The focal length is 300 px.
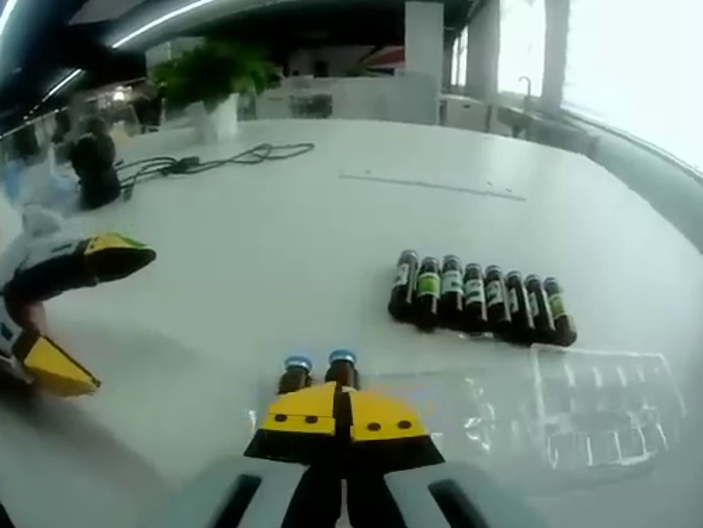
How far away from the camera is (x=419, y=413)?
0.146 metres

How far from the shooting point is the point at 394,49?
3.993 meters

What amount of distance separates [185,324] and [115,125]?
5.061 feet

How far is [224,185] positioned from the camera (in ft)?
1.438

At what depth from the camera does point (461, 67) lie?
4079 mm

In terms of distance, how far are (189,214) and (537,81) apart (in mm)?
2868

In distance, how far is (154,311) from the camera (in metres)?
0.205

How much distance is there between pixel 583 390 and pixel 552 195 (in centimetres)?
39.8

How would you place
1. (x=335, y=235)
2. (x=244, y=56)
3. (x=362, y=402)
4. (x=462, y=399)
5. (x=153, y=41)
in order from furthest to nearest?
1. (x=153, y=41)
2. (x=244, y=56)
3. (x=335, y=235)
4. (x=462, y=399)
5. (x=362, y=402)

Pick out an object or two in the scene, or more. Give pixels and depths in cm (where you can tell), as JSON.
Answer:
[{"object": "wide white table", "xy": [252, 264], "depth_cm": 26.3}, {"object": "clear plastic box", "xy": [574, 404]}, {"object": "green plant", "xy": [213, 74], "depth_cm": 58.0}]

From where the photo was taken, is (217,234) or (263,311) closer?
(263,311)

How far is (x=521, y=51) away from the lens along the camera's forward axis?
2.110m

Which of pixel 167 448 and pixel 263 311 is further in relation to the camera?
pixel 263 311

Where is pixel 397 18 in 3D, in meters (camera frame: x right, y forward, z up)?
(0.774, 3.652, 4.067)

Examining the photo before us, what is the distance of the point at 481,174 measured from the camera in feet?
1.567

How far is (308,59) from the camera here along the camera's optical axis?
4.222 metres

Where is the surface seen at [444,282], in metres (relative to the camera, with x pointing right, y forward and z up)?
(0.070, 0.216, -0.014)

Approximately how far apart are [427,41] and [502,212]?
195.68 inches
